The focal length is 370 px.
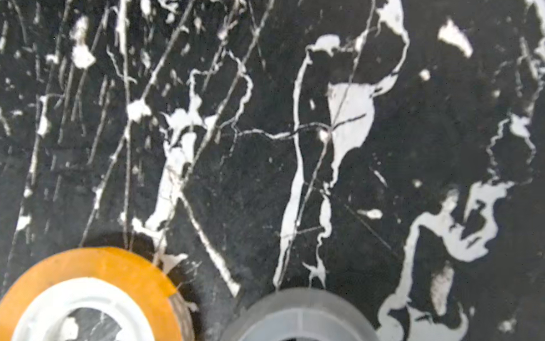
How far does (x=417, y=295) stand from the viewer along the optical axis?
95mm

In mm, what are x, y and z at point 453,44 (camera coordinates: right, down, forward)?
(51, -32, 102)

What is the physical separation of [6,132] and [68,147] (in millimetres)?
20

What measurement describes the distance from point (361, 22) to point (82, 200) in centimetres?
9.3

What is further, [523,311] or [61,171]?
[61,171]

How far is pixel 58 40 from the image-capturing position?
0.120 m

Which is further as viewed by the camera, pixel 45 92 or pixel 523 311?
pixel 45 92

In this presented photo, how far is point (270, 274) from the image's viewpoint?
0.332 feet

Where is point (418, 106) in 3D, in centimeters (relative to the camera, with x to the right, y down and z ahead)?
(4.1, -1.6, 10.1)

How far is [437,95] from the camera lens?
0.101m

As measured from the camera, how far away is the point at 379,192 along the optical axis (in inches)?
3.92

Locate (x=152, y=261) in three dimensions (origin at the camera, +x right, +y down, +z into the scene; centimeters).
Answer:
(-3.3, 2.4, 10.7)

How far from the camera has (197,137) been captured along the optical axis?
11.0 cm

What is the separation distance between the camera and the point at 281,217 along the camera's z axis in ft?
0.337

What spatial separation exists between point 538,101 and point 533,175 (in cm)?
1.9

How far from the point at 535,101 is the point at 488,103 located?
1.2cm

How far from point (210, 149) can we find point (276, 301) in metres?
0.043

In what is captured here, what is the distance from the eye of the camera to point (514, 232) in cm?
9.3

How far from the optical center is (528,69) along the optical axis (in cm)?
9.8

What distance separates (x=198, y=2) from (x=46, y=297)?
8.7cm
